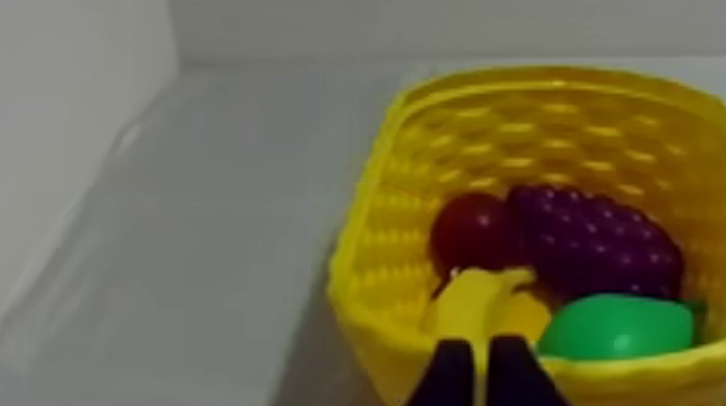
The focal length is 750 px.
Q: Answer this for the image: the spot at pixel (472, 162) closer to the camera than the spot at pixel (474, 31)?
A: yep
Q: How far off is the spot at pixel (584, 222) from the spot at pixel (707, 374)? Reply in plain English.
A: About 16.2 cm.
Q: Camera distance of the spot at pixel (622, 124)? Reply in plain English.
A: Close to 40.5 cm.
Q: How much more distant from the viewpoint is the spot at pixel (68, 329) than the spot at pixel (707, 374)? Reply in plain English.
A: 23.6 cm farther.
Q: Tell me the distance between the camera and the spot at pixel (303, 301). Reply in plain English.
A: It's about 44.5 cm away.
